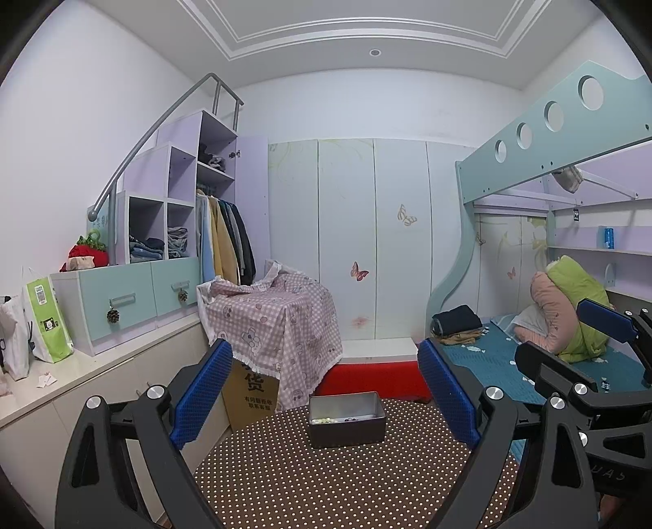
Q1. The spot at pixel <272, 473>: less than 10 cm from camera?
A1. No

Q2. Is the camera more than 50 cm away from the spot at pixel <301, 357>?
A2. Yes

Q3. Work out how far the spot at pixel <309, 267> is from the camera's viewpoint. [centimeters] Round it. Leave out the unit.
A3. 179

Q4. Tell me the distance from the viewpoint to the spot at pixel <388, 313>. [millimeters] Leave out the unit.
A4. 1764

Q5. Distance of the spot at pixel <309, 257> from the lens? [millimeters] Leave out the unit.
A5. 1787

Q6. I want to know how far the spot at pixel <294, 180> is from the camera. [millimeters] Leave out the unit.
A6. 1746

